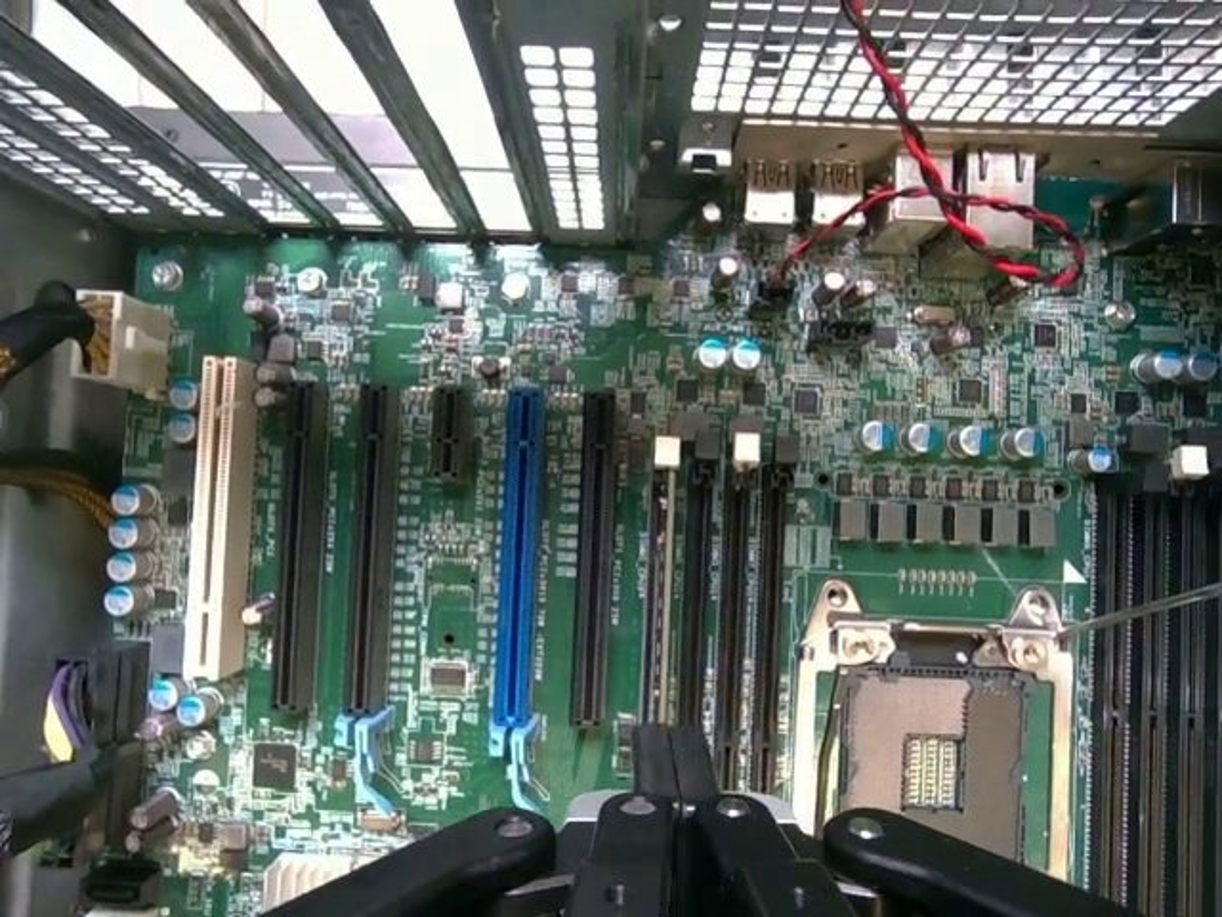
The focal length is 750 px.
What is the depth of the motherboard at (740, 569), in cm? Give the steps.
True size ≈ 27.0 cm
Endpoints: (116, 579), (1094, 564)
Apparent size = √((1094 - 116)² + (579 - 564)²) = 978 px
Depth = focal length × true size / apparent size = 750 × 27.0 / 978 = 20.7 cm
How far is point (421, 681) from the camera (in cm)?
21.0
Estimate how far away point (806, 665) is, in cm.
20.7
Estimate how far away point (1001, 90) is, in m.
0.161
